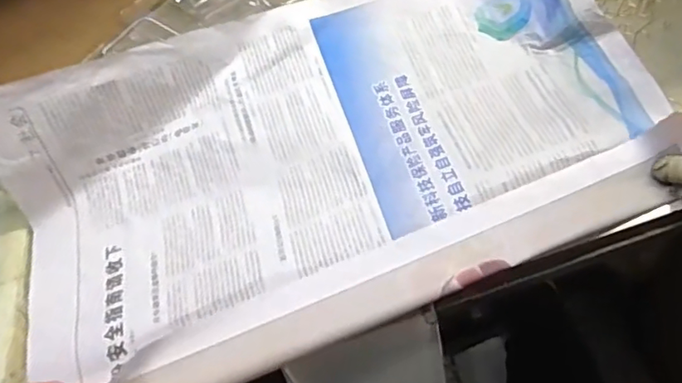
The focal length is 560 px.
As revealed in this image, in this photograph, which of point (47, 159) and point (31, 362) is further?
point (47, 159)

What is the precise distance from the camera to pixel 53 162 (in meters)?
0.538

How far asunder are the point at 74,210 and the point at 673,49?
0.565m

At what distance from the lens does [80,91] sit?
1.717 feet

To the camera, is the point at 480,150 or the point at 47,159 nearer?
the point at 480,150

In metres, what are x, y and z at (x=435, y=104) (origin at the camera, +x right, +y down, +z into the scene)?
(0.089, -0.080, 0.508)

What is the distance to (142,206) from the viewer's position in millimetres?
539

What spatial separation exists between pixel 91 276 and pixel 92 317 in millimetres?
39

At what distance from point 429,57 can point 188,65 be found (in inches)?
8.76

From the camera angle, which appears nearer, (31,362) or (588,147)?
(588,147)

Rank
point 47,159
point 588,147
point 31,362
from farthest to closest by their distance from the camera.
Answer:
point 47,159 → point 31,362 → point 588,147

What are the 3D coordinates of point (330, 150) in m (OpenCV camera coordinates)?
(-0.006, -0.037, 0.508)

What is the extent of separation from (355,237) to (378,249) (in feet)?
0.076

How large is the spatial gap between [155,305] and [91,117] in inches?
6.95

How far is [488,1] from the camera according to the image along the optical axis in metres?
0.535

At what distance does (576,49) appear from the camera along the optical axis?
0.490 metres

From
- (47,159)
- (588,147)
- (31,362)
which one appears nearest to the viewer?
(588,147)

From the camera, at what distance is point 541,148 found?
1.458ft

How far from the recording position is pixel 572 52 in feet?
1.614

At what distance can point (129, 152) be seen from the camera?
1.829 feet

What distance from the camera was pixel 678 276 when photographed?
1.025 meters

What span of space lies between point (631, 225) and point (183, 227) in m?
0.372

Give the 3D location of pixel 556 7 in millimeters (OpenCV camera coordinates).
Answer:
(204, -176, 494)
